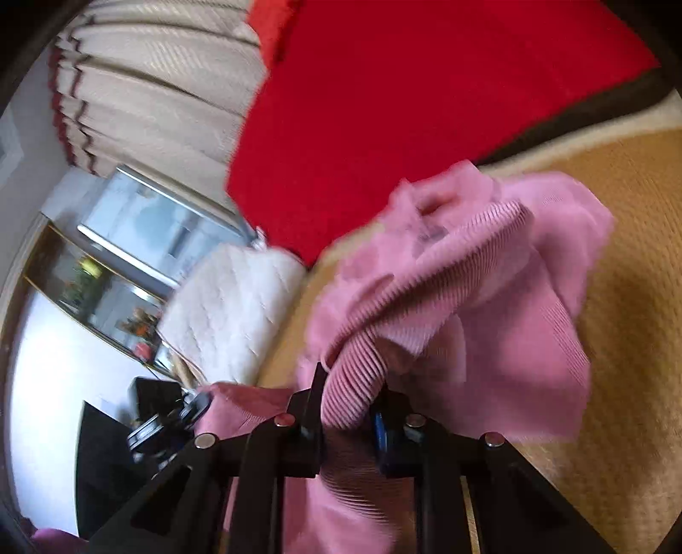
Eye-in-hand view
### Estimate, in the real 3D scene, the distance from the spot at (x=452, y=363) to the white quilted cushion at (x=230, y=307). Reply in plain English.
I'd say 812 mm.

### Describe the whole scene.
A black two-fingered gripper holds a crumpled pink ribbed cloth over a tan, textured cover, with a bright red cushion or cloth behind it. The view is tilted, and to the left there are a white quilted item, a window and a pale pleated curtain. Some flowers and greenery can be seen near the window.

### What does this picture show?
A black gripper is holding a piece of pink ribbed fabric above a tan woven surface in a room.

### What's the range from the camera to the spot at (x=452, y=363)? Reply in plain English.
138 mm from the camera.

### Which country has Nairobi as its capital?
Kenya

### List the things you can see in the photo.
A black gripper, pink ribbed cloth, a red cushion or cloth, a tan cover, a white quilted item, a pleated curtain, a window and some flowers.

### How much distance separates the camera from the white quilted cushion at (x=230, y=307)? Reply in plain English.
Somewhere near 818 mm.

